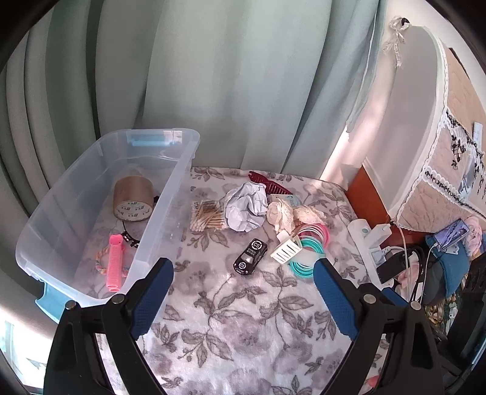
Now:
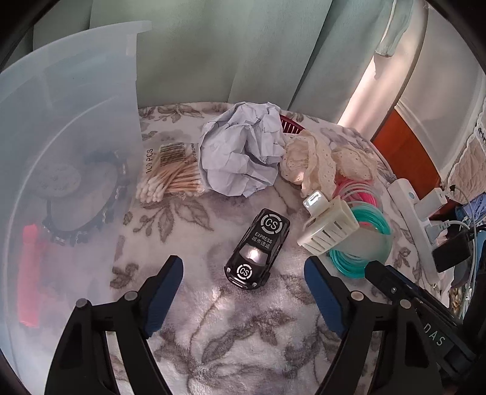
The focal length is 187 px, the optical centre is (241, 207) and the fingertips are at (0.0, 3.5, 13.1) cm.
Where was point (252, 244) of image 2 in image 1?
[246, 253]
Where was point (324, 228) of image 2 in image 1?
[282, 248]
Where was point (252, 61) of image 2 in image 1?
[257, 140]
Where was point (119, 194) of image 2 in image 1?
[179, 225]
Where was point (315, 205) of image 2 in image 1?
[282, 237]
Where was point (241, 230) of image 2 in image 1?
[243, 248]
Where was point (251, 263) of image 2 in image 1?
[245, 262]
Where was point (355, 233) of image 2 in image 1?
[300, 252]
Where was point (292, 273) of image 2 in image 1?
[266, 270]
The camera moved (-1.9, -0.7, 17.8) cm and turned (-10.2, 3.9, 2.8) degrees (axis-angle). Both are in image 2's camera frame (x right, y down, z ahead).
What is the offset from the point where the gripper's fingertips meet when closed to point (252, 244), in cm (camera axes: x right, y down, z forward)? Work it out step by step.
Match in image 1: (246, 253)
Lens distortion: small
With the camera's turn undone = (246, 253) rotated by (10.2, -3.9, -2.8) degrees = (235, 219)
Parallax in y = 219 - 244 = -25 px
Pixels from centre = 219 - 207 = 12 px
Depth = (focal length · move down - pixels from centre · move ahead) / parallax = (187 · (-0.7) - 12 · 17.8) / (-25) = (-130.9 - 213.6) / (-25) = -344.5 / (-25) = 13.8 cm
Right of the camera = (x - centre x) · depth / focal length = (252 - 241) · 13.8 / 187 = 0.8 cm
Down from the camera = (y - centre y) · depth / focal length = (244 - 207) · 13.8 / 187 = 2.7 cm
From the fingertips = (right, down, depth) - fingertips = (0.8, 2.7, 13.8) - (0.0, 3.5, 13.1) = (0.8, -0.8, 0.7) cm
Is that point where the fingertips would close? maybe
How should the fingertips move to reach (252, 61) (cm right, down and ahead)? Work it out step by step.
Match in image 1: (257, 140)
Lens distortion: too large to triangulate
Depth by eye ≈ 21.5 cm
Right of the camera ≈ 1.6 cm
Down from the camera ≈ -21.8 cm
From the fingertips = (right, down, depth) - fingertips = (1.6, -21.8, 21.5) - (0.0, 3.5, 13.1) = (1.6, -25.3, 8.4) cm
Is that point where the fingertips would close? no
